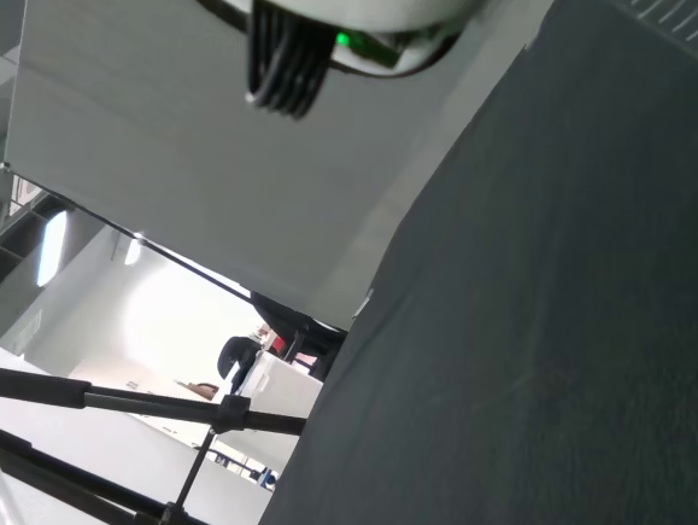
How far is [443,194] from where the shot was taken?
2.410 feet

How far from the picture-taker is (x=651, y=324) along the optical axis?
0.20 m

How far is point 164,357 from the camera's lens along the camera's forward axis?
282.61 inches

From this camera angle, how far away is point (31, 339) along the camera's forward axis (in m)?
7.05

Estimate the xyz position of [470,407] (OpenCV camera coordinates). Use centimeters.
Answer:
(5.0, 6.0, 30.3)

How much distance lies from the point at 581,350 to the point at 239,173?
189.6 cm

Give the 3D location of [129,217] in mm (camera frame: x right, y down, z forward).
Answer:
(-676, -138, 2288)

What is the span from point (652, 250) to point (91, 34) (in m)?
1.83

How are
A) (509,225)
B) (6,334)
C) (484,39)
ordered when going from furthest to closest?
(6,334), (484,39), (509,225)

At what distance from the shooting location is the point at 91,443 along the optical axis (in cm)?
209.9

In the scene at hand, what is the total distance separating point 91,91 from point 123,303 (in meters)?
5.75

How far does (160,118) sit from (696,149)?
1.87 meters

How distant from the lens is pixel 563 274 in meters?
0.28

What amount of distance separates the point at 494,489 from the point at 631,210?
0.11m

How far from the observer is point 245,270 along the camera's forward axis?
7.805 ft

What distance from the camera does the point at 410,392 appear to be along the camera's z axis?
41.4 centimetres

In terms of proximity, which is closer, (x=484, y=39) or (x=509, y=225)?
(x=509, y=225)

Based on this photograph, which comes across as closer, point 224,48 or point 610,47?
point 610,47

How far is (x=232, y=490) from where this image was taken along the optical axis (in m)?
2.38

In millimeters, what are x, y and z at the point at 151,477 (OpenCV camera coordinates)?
(-554, 604, 2089)

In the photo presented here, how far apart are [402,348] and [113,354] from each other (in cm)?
708.1

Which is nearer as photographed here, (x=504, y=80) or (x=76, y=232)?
(x=504, y=80)

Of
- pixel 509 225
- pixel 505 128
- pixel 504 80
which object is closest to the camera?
pixel 509 225
